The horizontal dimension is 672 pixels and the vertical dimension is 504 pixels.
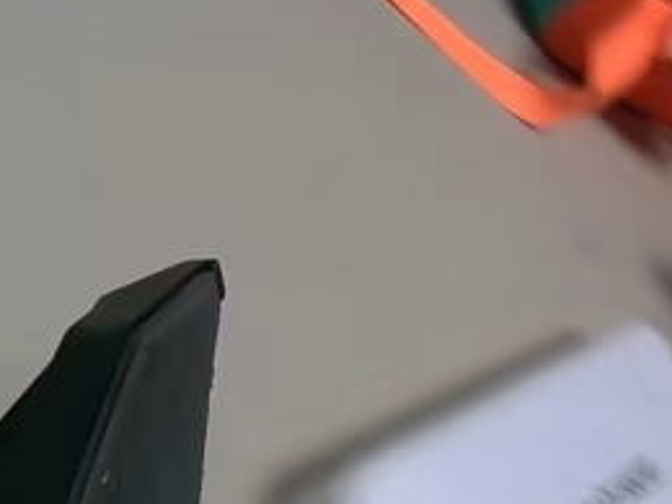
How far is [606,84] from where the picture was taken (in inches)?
19.40

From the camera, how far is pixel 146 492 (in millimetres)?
97

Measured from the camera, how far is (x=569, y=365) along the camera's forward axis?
0.34m

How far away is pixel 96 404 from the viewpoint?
0.09m

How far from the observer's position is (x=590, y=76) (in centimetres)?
50.4

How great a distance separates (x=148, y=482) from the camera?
3.85 inches

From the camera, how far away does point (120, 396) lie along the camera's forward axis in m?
0.09

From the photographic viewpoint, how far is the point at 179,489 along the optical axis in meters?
0.11

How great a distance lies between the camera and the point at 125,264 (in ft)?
0.80
